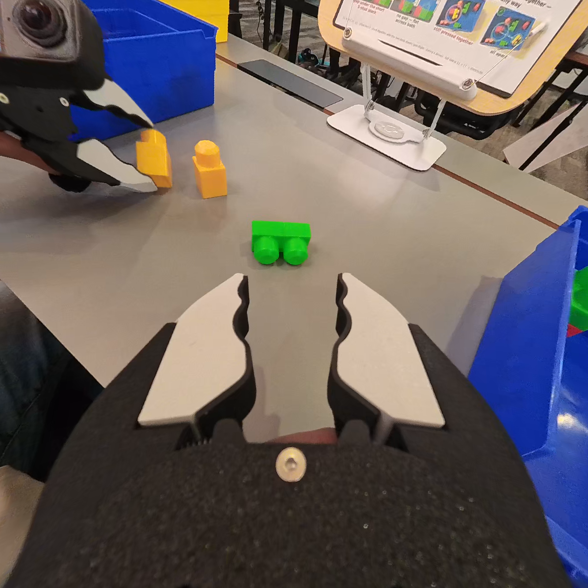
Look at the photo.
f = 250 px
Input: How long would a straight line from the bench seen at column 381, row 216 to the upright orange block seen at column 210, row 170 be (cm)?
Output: Approx. 23.9cm
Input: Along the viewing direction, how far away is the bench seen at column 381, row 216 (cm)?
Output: Approx. 35.9cm
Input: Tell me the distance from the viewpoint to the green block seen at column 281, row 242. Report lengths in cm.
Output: Approx. 26.9cm
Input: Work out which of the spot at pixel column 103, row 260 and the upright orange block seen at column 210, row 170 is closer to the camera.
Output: The spot at pixel column 103, row 260
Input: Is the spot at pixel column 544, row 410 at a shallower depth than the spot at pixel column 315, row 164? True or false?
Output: True
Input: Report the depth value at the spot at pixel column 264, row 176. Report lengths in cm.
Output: Approx. 36.7cm
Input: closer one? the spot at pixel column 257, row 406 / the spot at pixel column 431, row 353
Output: The spot at pixel column 431, row 353
